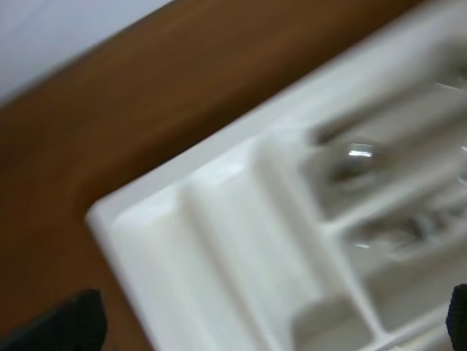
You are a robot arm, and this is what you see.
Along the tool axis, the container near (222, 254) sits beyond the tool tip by 22.0 cm.
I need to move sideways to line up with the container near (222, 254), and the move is 5.6 cm left.
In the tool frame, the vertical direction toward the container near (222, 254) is down.
